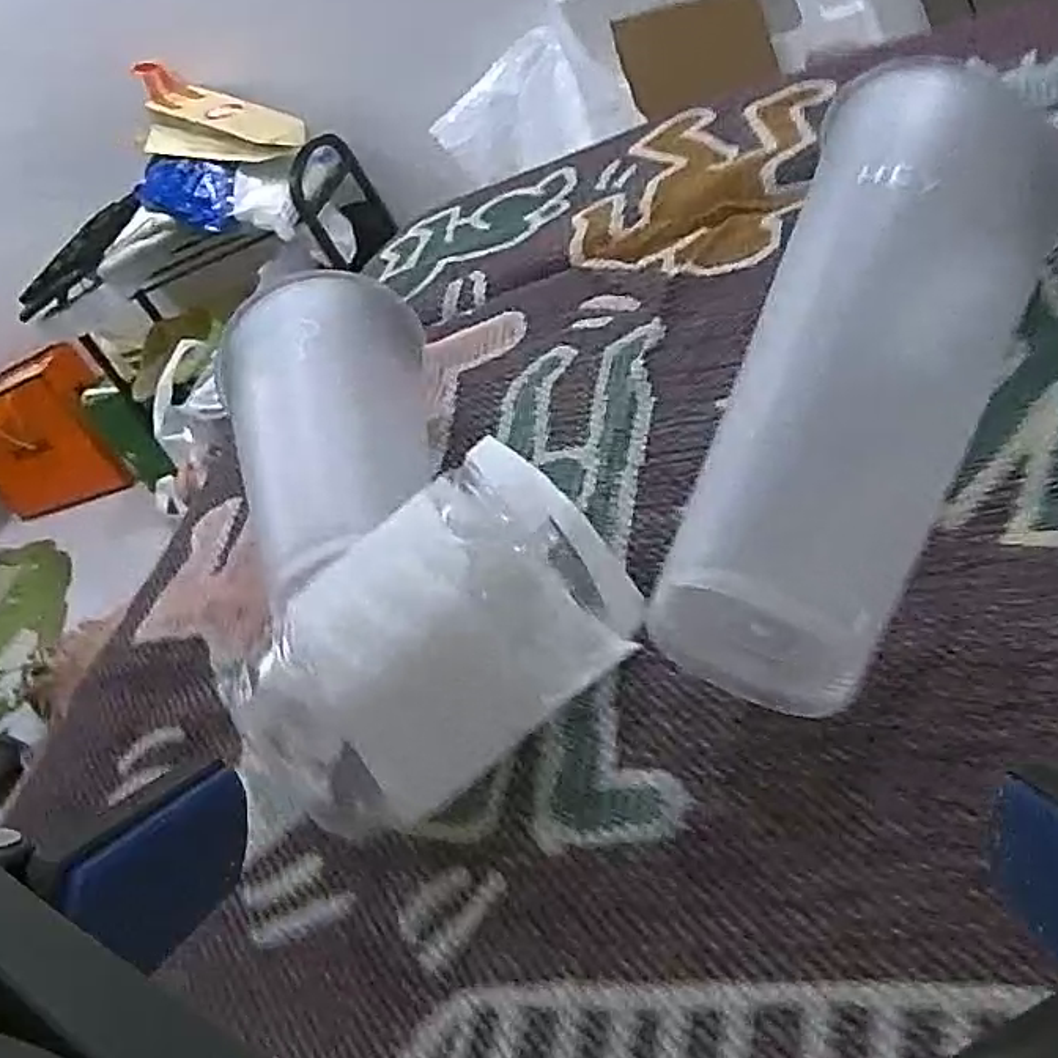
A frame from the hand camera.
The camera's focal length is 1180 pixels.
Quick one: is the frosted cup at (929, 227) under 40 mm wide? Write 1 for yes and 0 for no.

0

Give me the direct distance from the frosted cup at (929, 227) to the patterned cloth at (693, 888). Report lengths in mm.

About 180 mm.

